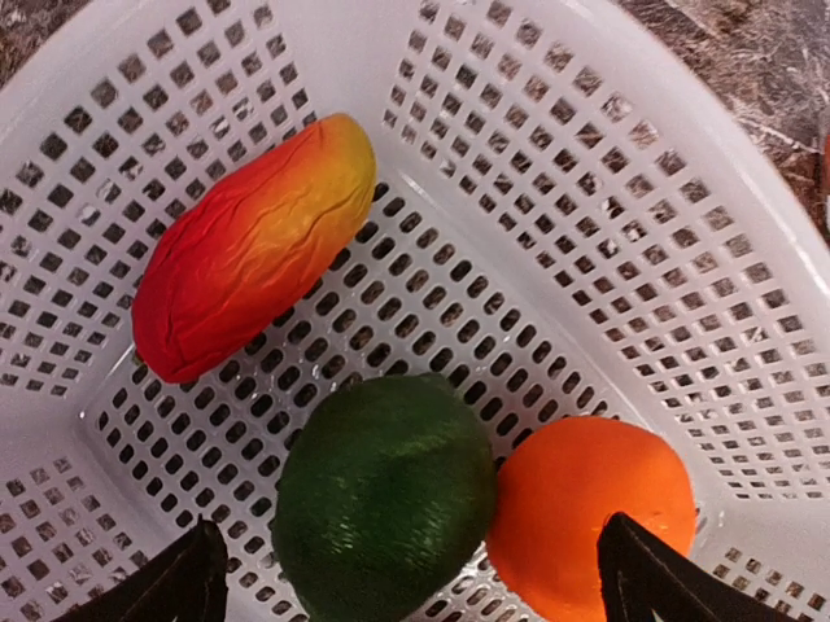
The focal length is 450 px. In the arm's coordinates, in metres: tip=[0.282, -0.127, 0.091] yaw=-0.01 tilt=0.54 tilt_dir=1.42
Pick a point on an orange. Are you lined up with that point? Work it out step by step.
Orange: pixel (584, 469)
Spot straight below the gripper: (410, 529)
Gap right in the image ~ 0.053 m
Gap up in the image ~ 0.010 m
Image right, in the arm's axes = (cos(yaw), sin(yaw)) = (cos(-0.01), sin(-0.01)) = (1.000, -0.010)
Image up, in the arm's axes = (-sin(yaw), cos(yaw)) = (0.010, 1.000)
Move = gap right * image right + gap up * image up = 0.053 * (1.000, -0.010) + 0.010 * (0.010, 1.000) = (0.053, 0.009) m
Target = tip + move = (0.282, -0.127) + (0.053, 0.009) = (0.335, -0.118) m
Length of the move = sqrt(0.053**2 + 0.009**2) = 0.054 m
Lined up (within 0.02 m)? 0.054 >= 0.02, so no
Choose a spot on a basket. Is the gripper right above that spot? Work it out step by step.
Basket: pixel (580, 245)
Spot straight below the gripper: (410, 529)
Gap right in the image ~ 0.063 m
Gap up in the image ~ 0.083 m
Image right, in the arm's axes = (cos(yaw), sin(yaw)) = (cos(-0.01), sin(-0.01)) = (1.000, -0.010)
Image up, in the arm's axes = (-sin(yaw), cos(yaw)) = (0.010, 1.000)
Move = gap right * image right + gap up * image up = 0.063 * (1.000, -0.010) + 0.083 * (0.010, 1.000) = (0.064, 0.082) m
Target = tip + move = (0.282, -0.127) + (0.064, 0.082) = (0.346, -0.045) m
Length of the move = sqrt(0.064**2 + 0.082**2) = 0.104 m
Lined up (within 0.02 m)? 0.104 >= 0.02, so no
